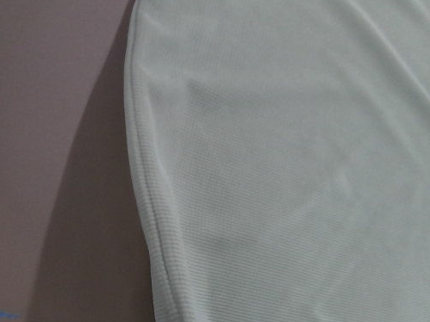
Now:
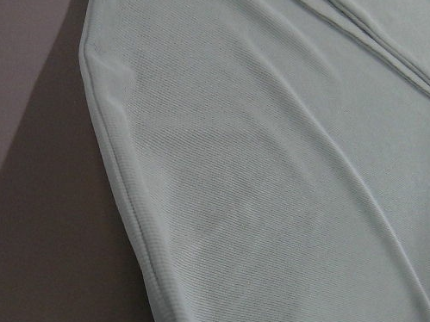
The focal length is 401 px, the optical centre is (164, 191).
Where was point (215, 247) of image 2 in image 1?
[307, 223]
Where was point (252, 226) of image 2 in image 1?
[346, 199]
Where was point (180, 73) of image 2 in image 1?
[263, 22]
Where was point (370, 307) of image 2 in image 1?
out of view
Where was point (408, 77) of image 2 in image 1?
out of view
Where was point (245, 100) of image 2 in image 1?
[335, 53]
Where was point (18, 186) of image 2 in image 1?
[91, 152]
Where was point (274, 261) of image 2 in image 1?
[372, 239]
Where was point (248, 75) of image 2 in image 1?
[338, 24]
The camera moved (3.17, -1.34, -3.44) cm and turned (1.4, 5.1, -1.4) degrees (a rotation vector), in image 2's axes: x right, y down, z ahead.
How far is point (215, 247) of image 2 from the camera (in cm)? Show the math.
In image 1: (307, 223)
Lens distortion: small
With the camera's turn undone = (307, 223) rotated by (-1.4, -5.1, 1.4) degrees = (267, 235)
Parallax in x = 267 - 215 = 52 px
Pixels from centre = 267 - 164 = 103 px
Depth = (focal length * move right - pixels from centre * move ahead) / parallax = (401 * 3.17 - 103 * (-3.44)) / 52 = (1271.17 - (-354.32)) / 52 = 1625.49 / 52 = 31.3 cm
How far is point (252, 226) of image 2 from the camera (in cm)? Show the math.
In image 1: (346, 199)
Lens distortion: small
With the camera's turn undone = (346, 199) rotated by (-1.4, -5.1, 1.4) degrees = (304, 212)
Parallax in x = 304 - 252 = 52 px
Pixels from centre = 304 - 164 = 140 px
Depth = (focal length * move right - pixels from centre * move ahead) / parallax = (401 * 3.17 - 140 * (-3.44)) / 52 = (1271.17 - (-481.6)) / 52 = 1752.77 / 52 = 33.7 cm
